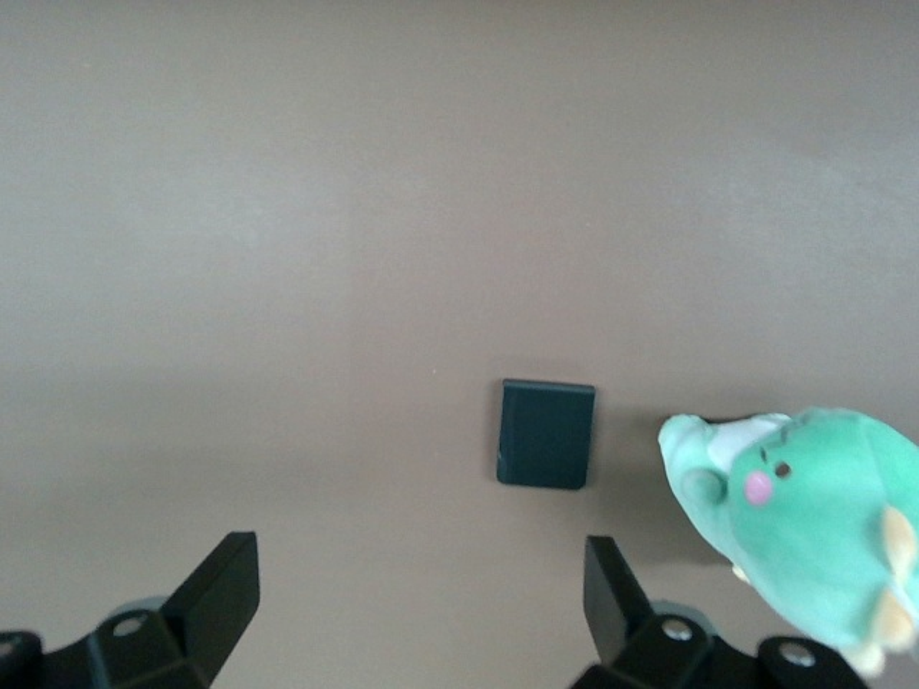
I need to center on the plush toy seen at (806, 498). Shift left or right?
right
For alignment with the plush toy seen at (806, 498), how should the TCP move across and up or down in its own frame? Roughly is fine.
right: 7 inches; down: 1 inch
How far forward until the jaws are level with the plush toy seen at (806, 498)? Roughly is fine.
4 inches
